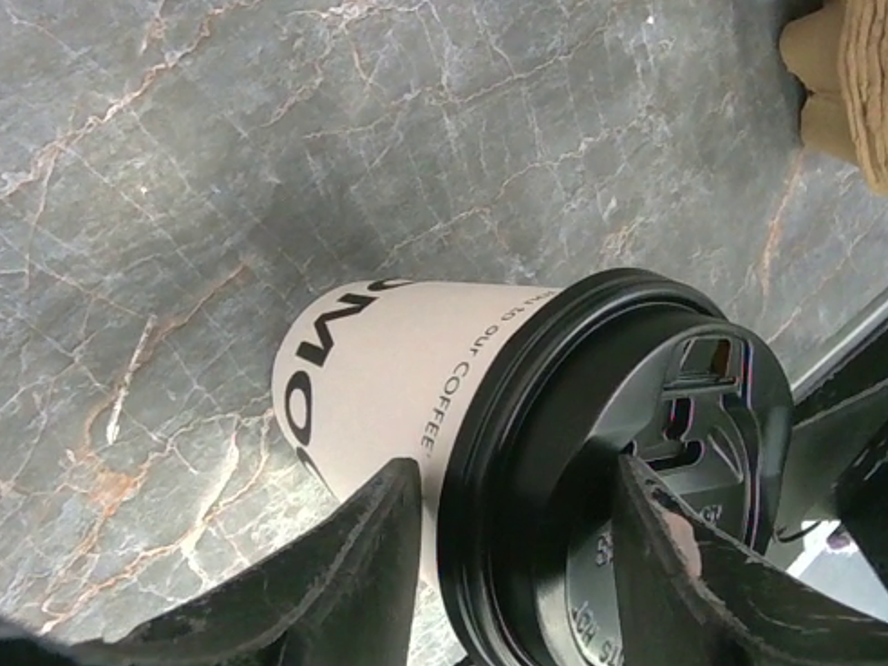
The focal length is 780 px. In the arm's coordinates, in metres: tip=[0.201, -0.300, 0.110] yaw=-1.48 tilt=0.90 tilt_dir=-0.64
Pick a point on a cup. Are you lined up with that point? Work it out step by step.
Cup: pixel (507, 384)
Where the gripper would land if lowered straight down: (512, 476)
Error right in the picture ≈ -0.004 m
Error up in the picture ≈ 0.019 m
Picture right, in the arm's axes = (cos(yaw), sin(yaw)) = (cos(-1.48), sin(-1.48)) = (0.091, -0.996)
Picture up, in the arm's axes = (-sin(yaw), cos(yaw)) = (0.996, 0.091)
Move = error right * picture right + error up * picture up = -0.004 * (0.091, -0.996) + 0.019 * (0.996, 0.091) = (0.019, 0.006) m
New position = tip + move = (0.201, -0.300) + (0.019, 0.006) = (0.220, -0.294) m
Length of the move = sqrt(0.019^2 + 0.006^2) = 0.01992 m
Lined up (within 0.02 m)? 0.01992 < 0.02, so yes
